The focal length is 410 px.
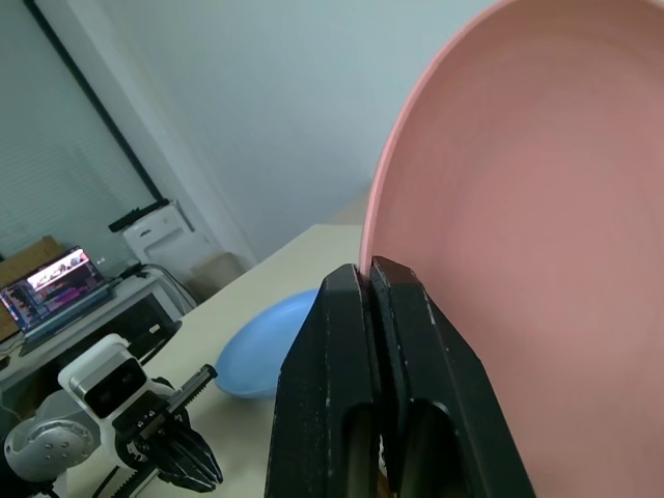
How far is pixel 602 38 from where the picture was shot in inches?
5.12

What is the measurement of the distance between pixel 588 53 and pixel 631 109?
1.05 inches

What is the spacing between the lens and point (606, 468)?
12.3cm

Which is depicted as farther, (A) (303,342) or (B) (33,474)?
(B) (33,474)

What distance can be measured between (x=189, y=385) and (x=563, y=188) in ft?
0.978

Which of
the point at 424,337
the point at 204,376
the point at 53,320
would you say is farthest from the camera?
the point at 53,320

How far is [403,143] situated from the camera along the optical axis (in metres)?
0.103

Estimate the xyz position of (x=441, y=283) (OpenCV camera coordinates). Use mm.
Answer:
(32, 10, 116)

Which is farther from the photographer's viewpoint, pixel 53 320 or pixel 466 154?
pixel 53 320

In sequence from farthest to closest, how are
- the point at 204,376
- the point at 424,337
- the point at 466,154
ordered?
the point at 204,376
the point at 466,154
the point at 424,337

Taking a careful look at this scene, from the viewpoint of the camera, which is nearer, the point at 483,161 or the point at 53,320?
the point at 483,161

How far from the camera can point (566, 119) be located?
0.135 m

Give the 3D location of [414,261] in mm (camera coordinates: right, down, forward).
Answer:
(24, 4, 111)

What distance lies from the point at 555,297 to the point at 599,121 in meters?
0.063

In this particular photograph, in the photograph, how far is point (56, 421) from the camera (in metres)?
0.331

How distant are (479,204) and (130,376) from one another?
0.271m

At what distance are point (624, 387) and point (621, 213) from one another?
59mm

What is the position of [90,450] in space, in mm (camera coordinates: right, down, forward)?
(-204, 175, 349)

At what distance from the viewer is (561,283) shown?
0.132 metres

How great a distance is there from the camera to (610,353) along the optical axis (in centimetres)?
13.6

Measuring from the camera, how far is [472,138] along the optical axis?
0.399 ft

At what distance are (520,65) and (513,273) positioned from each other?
2.48 inches

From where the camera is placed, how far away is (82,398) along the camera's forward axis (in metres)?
0.265
